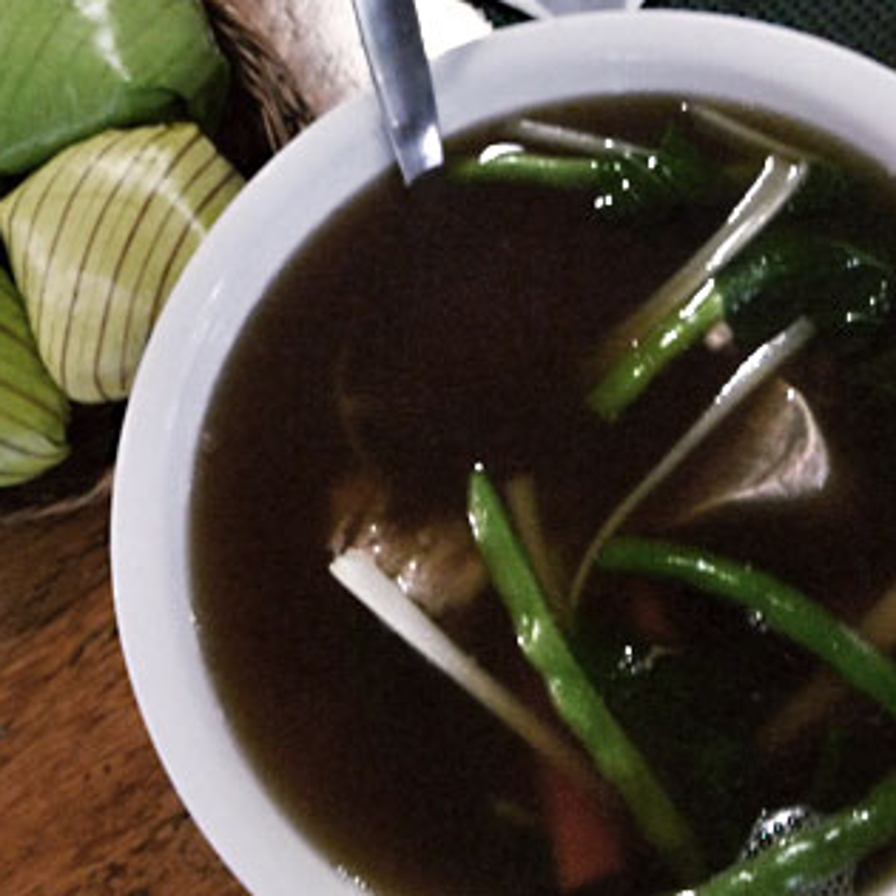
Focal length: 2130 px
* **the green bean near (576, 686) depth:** 18.0 inches
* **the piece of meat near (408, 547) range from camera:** 18.8 inches
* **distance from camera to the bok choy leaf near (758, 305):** 18.6 inches
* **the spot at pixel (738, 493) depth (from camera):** 18.5 inches
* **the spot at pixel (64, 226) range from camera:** 20.9 inches
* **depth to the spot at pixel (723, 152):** 19.0 inches
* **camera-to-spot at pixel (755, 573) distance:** 18.0 inches
